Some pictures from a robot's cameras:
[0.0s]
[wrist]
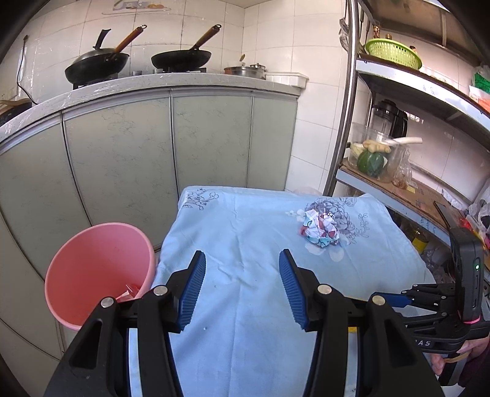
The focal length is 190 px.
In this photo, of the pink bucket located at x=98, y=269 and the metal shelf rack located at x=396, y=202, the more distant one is the metal shelf rack.
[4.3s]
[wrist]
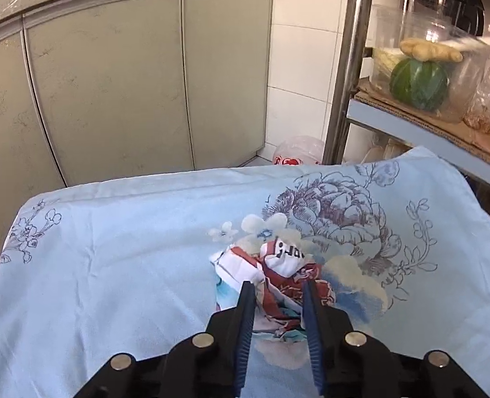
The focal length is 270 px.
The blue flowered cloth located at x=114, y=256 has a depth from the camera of 194 mm.
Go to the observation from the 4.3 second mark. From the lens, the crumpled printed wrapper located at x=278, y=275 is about 137 mm away.
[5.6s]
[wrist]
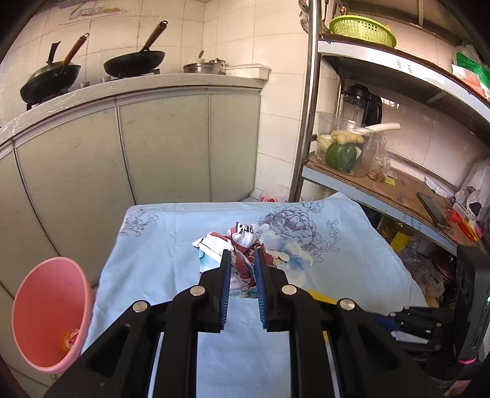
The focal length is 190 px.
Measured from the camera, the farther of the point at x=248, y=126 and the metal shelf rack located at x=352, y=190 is the point at x=248, y=126.
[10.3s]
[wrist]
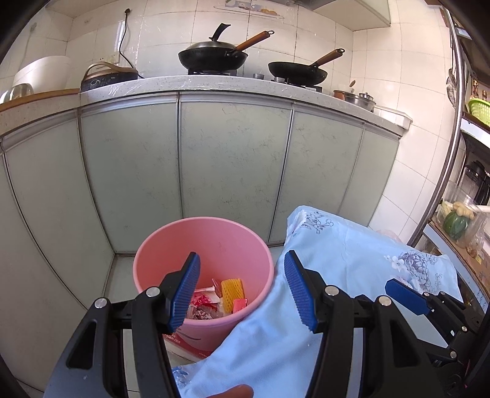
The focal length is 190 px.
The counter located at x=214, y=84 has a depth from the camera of 487 mm.
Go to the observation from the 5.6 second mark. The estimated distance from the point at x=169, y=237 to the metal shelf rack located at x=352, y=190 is 467 mm.
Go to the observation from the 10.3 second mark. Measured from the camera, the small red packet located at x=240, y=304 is 287 mm away.
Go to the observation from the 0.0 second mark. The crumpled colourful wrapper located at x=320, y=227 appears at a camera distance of 292 mm.
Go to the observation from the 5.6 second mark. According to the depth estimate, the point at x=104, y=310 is 170 mm from the camera.
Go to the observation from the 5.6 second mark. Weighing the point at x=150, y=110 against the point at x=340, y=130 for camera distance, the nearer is the point at x=340, y=130.
